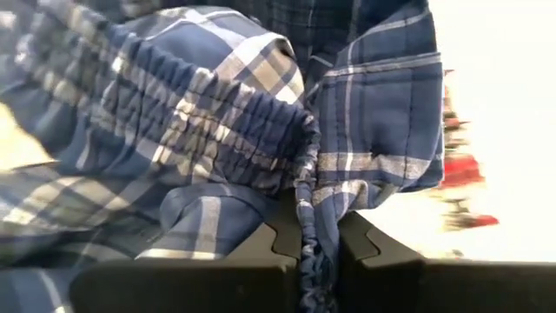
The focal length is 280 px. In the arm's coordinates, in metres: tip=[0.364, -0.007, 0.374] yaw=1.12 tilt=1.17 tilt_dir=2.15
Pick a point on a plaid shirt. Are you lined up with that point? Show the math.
Plaid shirt: at (306, 204)
Where the gripper would land if lowered straight down: (304, 205)
Gap right in the image ≈ -0.023 m
Gap up in the image ≈ -0.011 m
Image right, in the arm's axes = (cos(yaw), sin(yaw)) = (cos(1.12), sin(1.12)) = (0.436, 0.900)
Image up, in the arm's axes = (-sin(yaw), cos(yaw)) = (-0.900, 0.436)
Move = gap right × image right + gap up × image up = -0.023 × (0.436, 0.900) + (-0.011) × (-0.900, 0.436) = (0.000, -0.025) m
New position = tip + move = (0.364, -0.007) + (0.000, -0.025) = (0.364, -0.032) m
Length of the move = √(0.000² + (-0.025)²) = 0.025 m
Lined up (within 0.02 m)? 0.025 ≥ 0.02, so no
